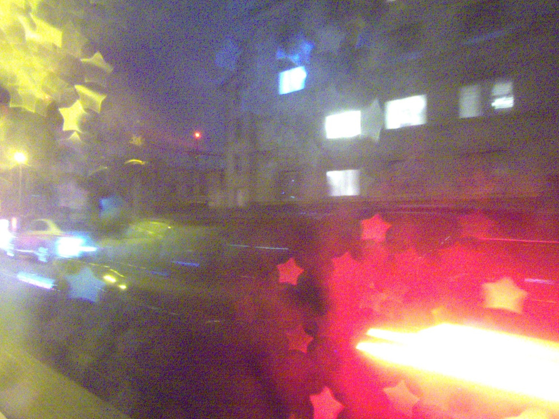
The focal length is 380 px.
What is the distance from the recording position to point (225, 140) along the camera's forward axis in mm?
35157

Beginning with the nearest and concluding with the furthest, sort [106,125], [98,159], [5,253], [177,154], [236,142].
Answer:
[5,253] < [177,154] < [106,125] < [236,142] < [98,159]

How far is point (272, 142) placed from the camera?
73.1ft

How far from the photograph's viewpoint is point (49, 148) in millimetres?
24104

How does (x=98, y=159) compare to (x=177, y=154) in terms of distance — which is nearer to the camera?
(x=177, y=154)

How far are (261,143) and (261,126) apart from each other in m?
1.00

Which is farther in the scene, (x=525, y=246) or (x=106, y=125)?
(x=106, y=125)

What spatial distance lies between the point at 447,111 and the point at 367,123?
3.54m

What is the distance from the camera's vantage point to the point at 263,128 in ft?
74.4

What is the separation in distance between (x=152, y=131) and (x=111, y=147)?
1.98 metres

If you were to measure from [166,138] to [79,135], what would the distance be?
9525 mm

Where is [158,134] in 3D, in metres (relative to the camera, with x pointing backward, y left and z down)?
(-17.72, 5.81, -3.51)

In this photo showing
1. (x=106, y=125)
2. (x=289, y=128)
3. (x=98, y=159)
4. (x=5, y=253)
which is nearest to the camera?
(x=5, y=253)

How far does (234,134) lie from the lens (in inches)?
1324

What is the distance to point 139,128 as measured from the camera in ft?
51.7

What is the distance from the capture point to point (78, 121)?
2628 centimetres

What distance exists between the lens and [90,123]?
82.5 feet

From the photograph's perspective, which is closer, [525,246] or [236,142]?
[525,246]

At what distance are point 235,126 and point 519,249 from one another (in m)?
33.3

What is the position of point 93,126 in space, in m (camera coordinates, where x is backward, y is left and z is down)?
(-25.36, 12.97, -5.64)

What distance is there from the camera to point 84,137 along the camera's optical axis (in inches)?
904

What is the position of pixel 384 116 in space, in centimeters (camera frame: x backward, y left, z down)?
(-1841, -489, -426)

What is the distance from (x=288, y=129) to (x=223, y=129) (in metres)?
14.7
